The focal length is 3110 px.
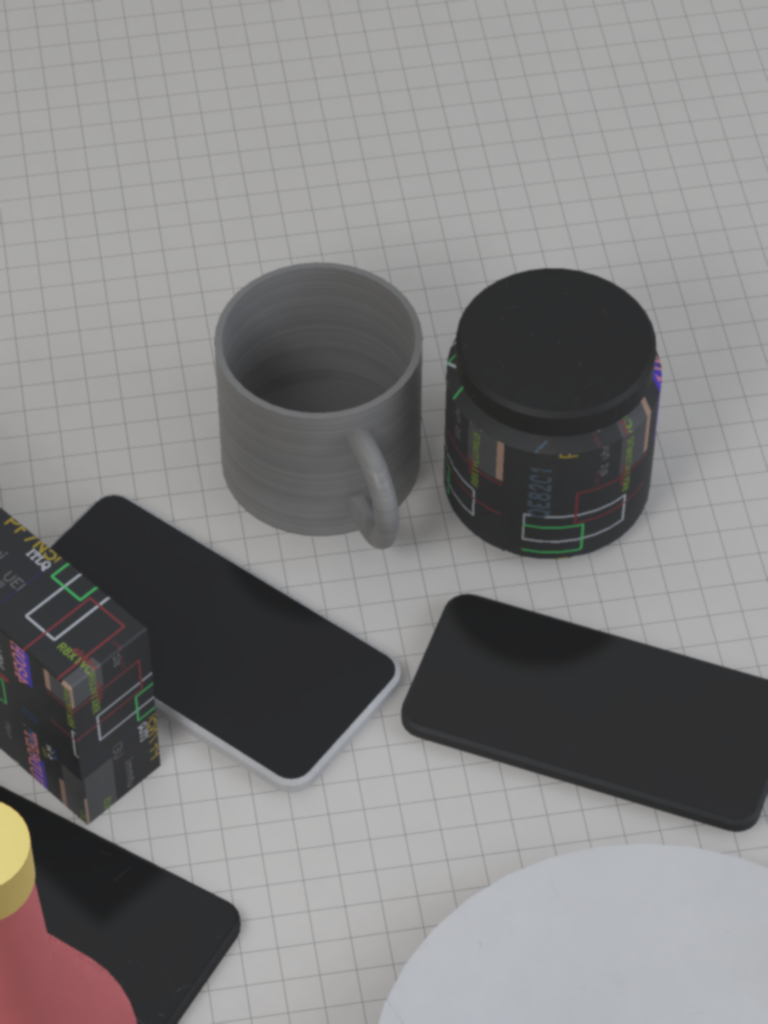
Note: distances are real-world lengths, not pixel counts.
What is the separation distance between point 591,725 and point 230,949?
0.558 feet

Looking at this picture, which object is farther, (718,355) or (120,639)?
(718,355)

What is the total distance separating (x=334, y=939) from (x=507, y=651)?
5.73 inches

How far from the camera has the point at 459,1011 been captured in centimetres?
114.6

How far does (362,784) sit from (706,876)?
14.1 centimetres

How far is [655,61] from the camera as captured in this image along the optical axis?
1.474 meters

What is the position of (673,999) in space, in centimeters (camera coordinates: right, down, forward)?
(10.8, 18.1, 115.8)

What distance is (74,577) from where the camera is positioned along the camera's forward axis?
1.168 meters

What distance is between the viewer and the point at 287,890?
119.2 cm

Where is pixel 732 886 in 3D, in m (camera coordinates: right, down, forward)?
(0.131, 0.141, 1.174)

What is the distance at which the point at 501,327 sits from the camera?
4.082 ft

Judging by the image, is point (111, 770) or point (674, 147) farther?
point (674, 147)

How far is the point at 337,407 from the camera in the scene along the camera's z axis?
4.383 ft

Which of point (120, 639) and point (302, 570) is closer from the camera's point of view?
point (120, 639)

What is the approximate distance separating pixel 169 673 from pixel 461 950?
174 millimetres

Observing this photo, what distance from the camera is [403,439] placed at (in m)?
1.276

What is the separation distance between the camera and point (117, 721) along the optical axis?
3.865 feet

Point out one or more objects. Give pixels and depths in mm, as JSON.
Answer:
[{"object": "jar", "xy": [551, 413], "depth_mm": 1217}, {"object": "phone", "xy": [594, 711], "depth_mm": 1233}]
